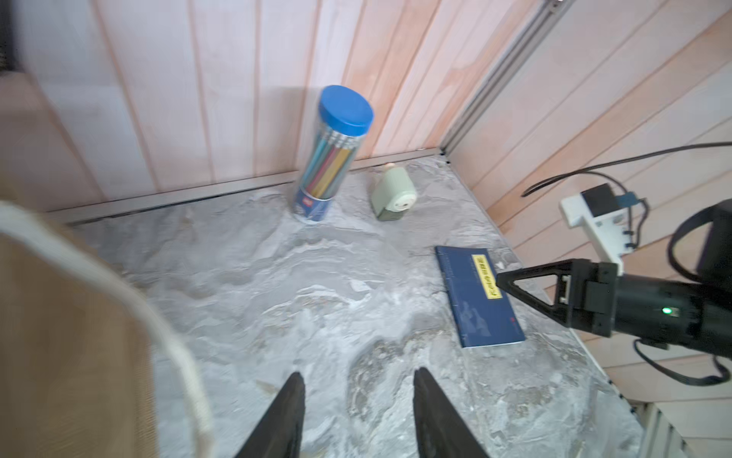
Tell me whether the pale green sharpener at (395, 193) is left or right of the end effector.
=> Right.
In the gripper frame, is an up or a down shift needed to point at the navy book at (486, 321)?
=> Down.
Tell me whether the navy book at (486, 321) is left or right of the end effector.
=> Right.
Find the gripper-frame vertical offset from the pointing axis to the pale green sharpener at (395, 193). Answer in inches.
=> 2.1 in down.
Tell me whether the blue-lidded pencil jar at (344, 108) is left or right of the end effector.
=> Left.
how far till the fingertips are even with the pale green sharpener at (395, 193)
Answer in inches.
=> 14.3 in.
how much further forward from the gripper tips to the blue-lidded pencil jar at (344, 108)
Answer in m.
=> 0.254 m.
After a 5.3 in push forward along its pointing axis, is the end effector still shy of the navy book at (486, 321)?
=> Yes.
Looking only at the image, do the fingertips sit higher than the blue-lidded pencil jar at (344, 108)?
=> No.
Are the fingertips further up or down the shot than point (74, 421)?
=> Up.
